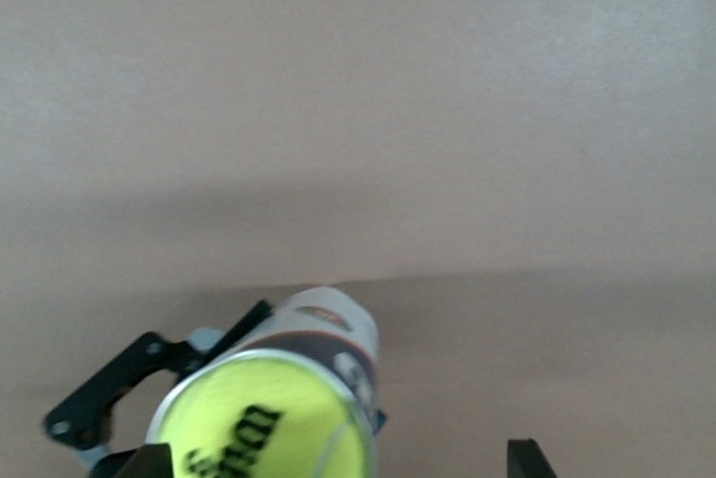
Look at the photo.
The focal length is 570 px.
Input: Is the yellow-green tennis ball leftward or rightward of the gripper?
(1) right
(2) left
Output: 2
